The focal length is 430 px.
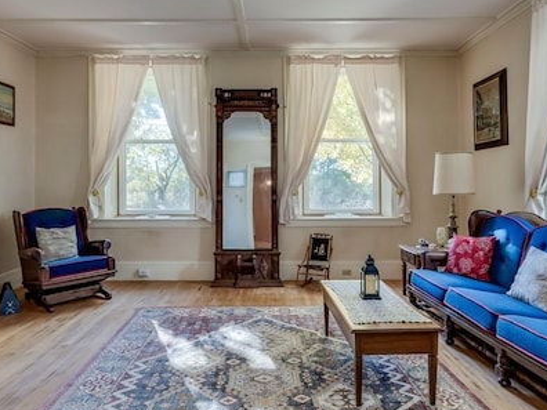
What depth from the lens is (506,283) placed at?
3.57 meters

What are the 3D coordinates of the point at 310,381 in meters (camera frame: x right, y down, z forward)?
(0.21, 1.06, 2.69)

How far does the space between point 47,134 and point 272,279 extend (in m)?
3.35

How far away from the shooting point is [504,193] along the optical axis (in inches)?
174

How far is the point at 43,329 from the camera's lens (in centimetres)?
353

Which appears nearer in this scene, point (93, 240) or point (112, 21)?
point (112, 21)

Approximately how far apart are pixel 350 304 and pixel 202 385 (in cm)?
102

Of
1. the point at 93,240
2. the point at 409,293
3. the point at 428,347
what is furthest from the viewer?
the point at 93,240

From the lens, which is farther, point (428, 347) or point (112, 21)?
point (112, 21)

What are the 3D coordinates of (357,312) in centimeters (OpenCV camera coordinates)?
(48, 62, 261)

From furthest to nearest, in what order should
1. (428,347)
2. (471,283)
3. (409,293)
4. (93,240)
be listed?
(93,240) > (409,293) > (471,283) > (428,347)

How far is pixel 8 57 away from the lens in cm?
454

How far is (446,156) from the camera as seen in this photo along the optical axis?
433 cm

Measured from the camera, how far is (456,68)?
17.9ft

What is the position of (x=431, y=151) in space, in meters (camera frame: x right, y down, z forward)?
(1.93, -0.68, 5.49)

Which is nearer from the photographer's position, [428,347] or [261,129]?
[428,347]

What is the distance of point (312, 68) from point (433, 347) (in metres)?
3.74

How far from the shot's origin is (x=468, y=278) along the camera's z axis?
3734 millimetres

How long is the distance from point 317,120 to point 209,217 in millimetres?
1767

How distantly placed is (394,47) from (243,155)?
2214 mm

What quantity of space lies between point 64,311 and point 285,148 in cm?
303

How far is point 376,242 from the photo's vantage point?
5.48 m

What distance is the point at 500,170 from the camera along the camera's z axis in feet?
14.8
